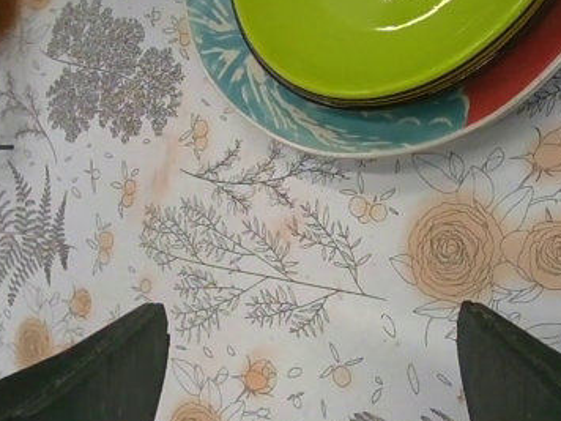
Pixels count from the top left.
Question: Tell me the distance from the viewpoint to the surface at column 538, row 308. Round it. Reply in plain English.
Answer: From the lens, the surface at column 538, row 308 is about 23 centimetres away.

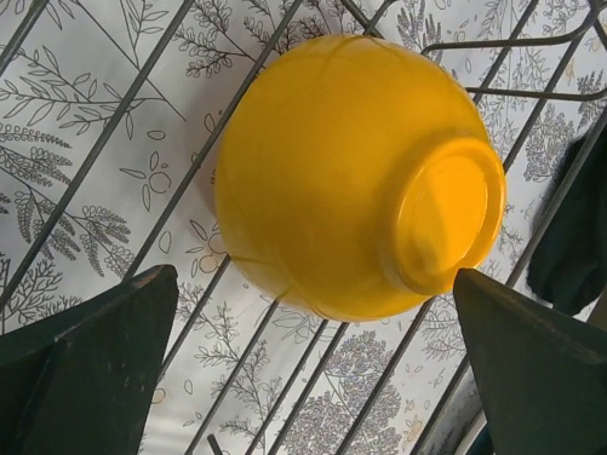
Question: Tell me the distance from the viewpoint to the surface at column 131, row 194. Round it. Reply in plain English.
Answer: From the lens, the surface at column 131, row 194 is about 17 centimetres away.

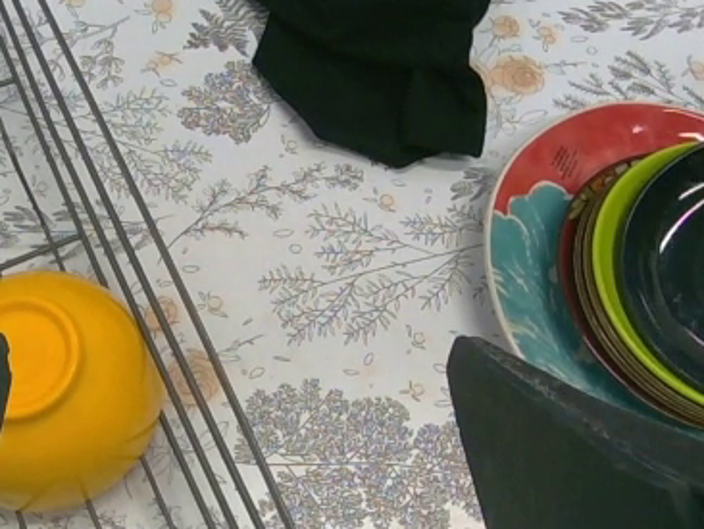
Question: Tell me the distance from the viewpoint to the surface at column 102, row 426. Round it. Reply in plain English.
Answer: From the lens, the surface at column 102, row 426 is about 31 centimetres away.

